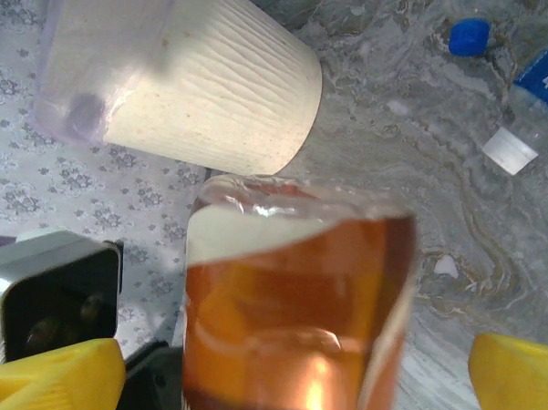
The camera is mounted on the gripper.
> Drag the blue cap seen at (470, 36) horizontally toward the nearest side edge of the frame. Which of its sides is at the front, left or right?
right
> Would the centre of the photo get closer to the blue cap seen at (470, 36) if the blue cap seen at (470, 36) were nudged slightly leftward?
yes
